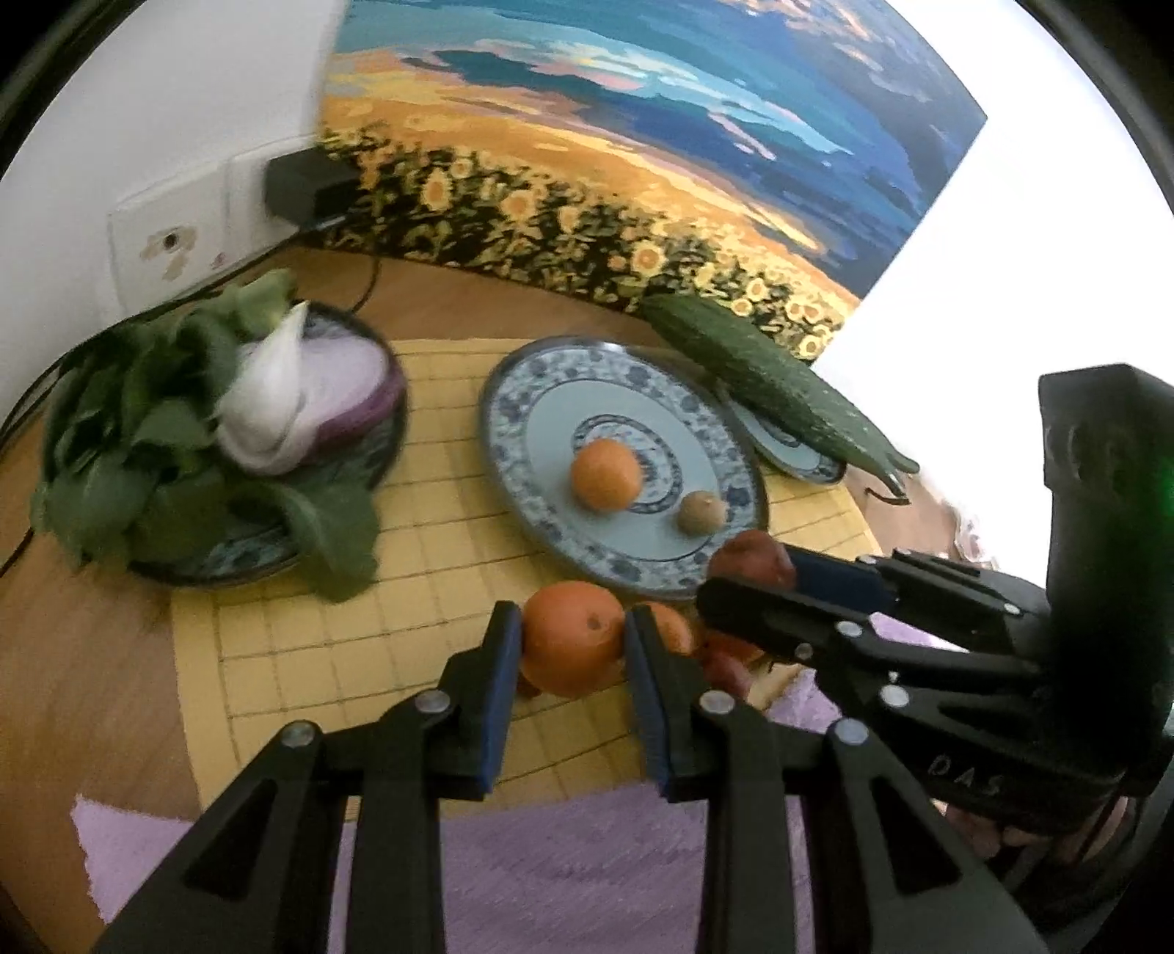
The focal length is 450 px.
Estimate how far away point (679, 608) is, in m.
0.213
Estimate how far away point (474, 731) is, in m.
0.072
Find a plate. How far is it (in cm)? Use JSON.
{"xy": [560, 395], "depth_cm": 25.5}
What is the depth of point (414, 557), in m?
0.180
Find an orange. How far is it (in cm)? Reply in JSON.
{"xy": [605, 472], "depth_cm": 20.0}
